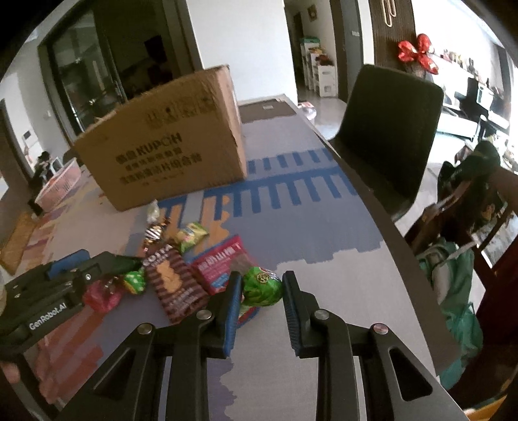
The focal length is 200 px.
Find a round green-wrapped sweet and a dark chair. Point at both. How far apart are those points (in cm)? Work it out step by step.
Round green-wrapped sweet: pixel (261, 288), depth ≈ 10.8 cm
Dark chair: pixel (388, 130), depth ≈ 47.1 cm
Difference across the image ≈ 50.4 cm
Depth difference = 47.1 - 10.8 = 36.3 cm
Straight-line distance = √(difference across the image² + depth difference²) = √(50.4² + 36.3²) = 62.1 cm
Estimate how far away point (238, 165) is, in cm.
24.8
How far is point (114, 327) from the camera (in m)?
0.150
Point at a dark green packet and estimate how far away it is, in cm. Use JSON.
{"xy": [135, 281], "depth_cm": 16.4}
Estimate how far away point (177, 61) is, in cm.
106.9
